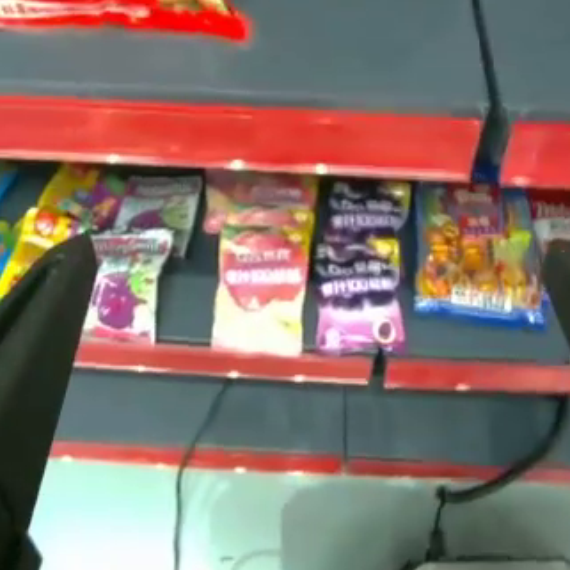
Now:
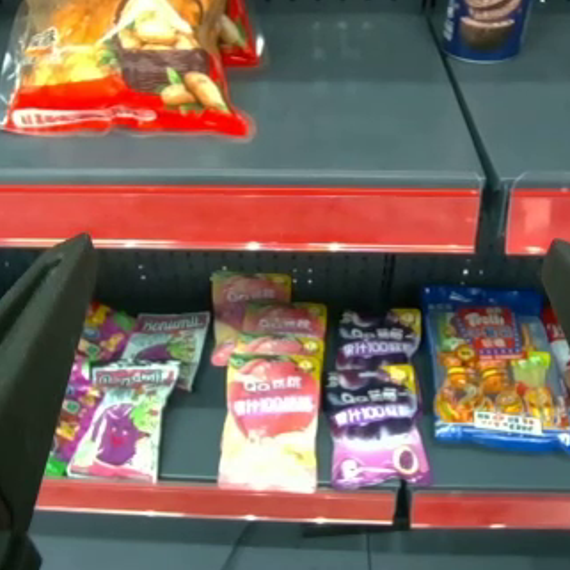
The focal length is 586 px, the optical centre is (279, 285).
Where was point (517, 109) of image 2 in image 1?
[534, 13]
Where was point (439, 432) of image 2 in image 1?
[417, 306]
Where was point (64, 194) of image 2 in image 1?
[58, 107]
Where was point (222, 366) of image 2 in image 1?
[215, 234]
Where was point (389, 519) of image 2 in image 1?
[365, 379]
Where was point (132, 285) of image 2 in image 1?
hidden
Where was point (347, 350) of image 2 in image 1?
[336, 222]
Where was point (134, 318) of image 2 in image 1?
[125, 181]
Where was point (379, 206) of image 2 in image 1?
[380, 133]
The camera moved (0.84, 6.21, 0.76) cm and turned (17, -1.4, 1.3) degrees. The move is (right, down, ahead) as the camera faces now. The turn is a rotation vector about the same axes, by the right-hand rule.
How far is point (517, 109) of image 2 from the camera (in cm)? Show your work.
Match in image 1: (534, 13)
Lens distortion: small
With the camera's turn undone = (534, 13) rotated by (-17, 1.4, -1.3) degrees = (524, 197)
Parallax in y = 197 − 109 = 88 px
Pixels from centre = 197 − 285 = -88 px
Depth = (focal length × move down − pixels from centre × move ahead) ÷ parallax = (586 × 6.21 − (-88) × 0.76) ÷ 88 = (3639.06 − (-66.88)) ÷ 88 = 3705.94 ÷ 88 = 42.1 cm
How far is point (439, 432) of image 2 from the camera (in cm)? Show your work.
Match in image 1: (417, 306)
Lens distortion: small
With the camera's turn undone = (417, 306) rotated by (-17, 1.4, -1.3) degrees = (443, 484)
Parallax in y = 484 − 432 = 52 px
Pixels from centre = 484 − 285 = 199 px
Depth = (focal length × move down − pixels from centre × move ahead) ÷ parallax = (586 × 6.21 − 199 × 0.76) ÷ 52 = (3639.06 − 151.24) ÷ 52 = 3487.82 ÷ 52 = 67.1 cm
